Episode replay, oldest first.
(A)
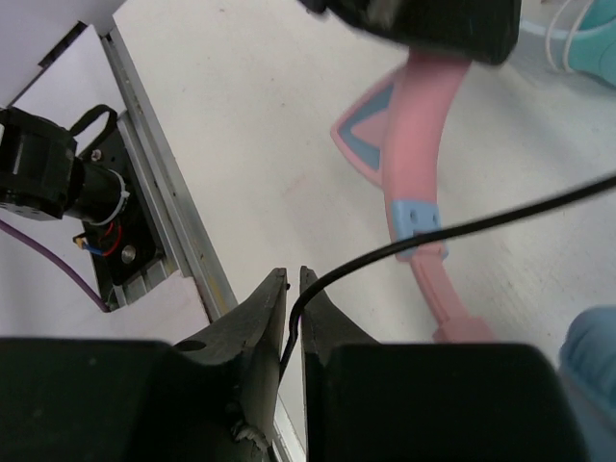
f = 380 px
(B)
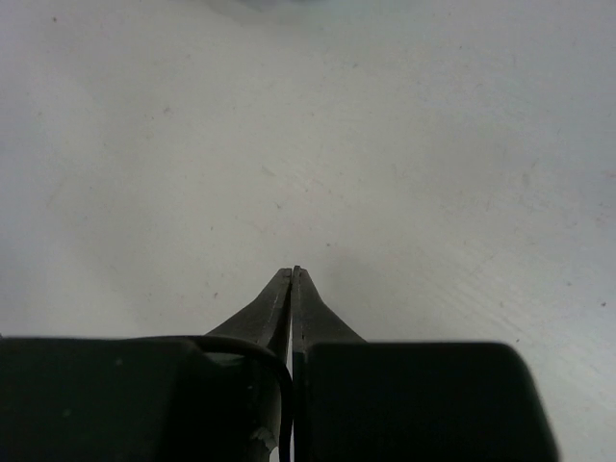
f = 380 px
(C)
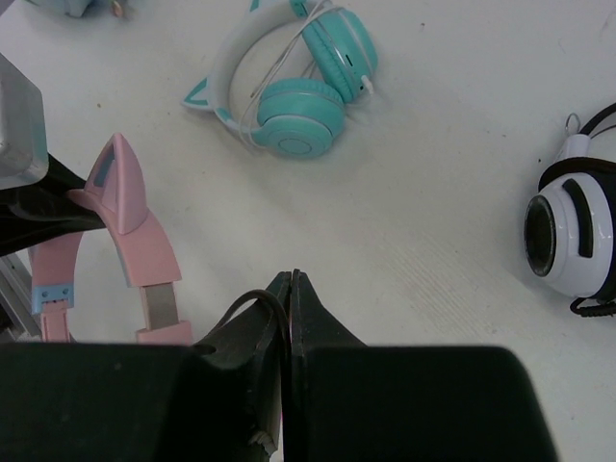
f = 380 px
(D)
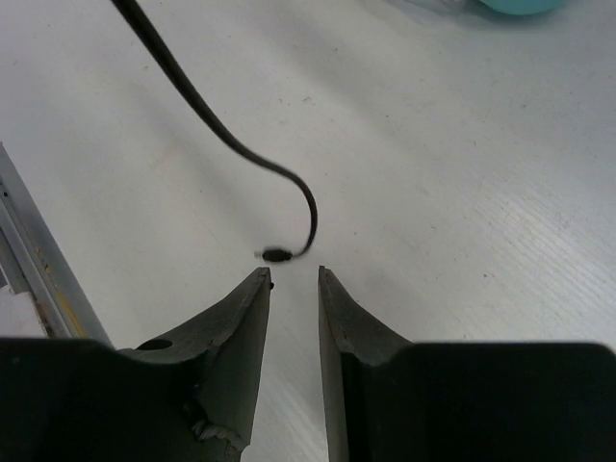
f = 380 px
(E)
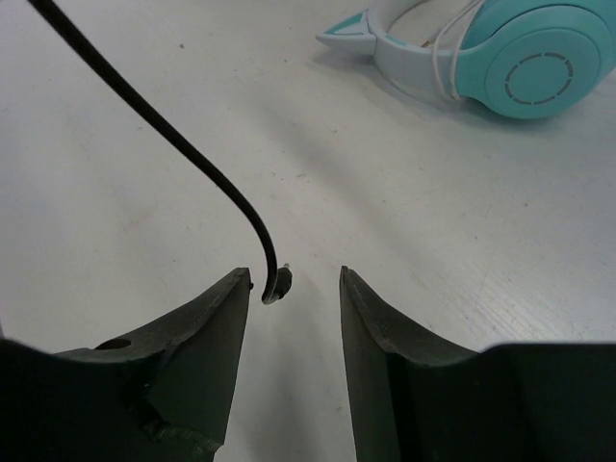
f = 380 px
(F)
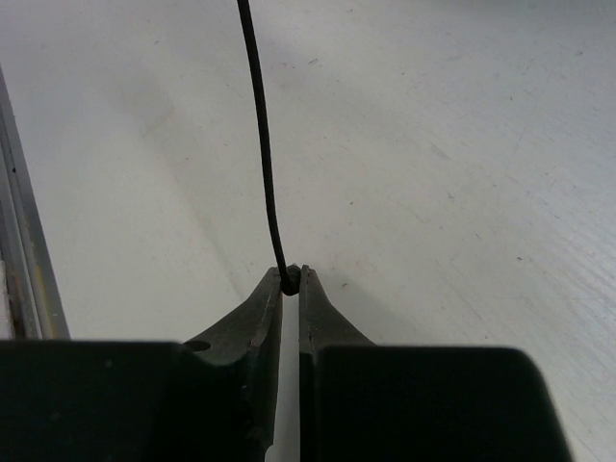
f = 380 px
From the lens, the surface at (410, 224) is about 169 millimeters away.
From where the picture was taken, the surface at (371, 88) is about 208 millimeters away.
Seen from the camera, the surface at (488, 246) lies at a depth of 155 millimeters.
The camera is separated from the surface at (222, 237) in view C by 416 millimeters.
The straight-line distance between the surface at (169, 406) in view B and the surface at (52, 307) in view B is 286 millimeters.
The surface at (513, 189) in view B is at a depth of 177 millimeters.
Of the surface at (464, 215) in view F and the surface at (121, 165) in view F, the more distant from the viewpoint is the surface at (121, 165) in view F.
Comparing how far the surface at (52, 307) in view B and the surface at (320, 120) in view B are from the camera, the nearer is the surface at (320, 120) in view B.
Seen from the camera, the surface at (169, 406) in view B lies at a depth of 31 millimeters.
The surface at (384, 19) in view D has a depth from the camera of 272 millimeters.
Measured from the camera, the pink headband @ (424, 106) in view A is 153 millimeters away.
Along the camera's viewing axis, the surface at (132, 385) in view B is 32 millimeters out.
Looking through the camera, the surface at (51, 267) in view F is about 228 millimeters away.
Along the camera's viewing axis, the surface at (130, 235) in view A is 411 millimeters out.
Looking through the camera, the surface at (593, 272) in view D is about 196 millimeters away.
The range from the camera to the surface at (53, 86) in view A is 552 millimeters.
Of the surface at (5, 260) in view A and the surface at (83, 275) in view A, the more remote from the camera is the surface at (5, 260) in view A.
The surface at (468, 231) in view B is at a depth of 179 millimeters.
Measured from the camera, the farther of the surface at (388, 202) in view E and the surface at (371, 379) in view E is the surface at (388, 202) in view E.
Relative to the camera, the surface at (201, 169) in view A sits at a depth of 400 millimeters.
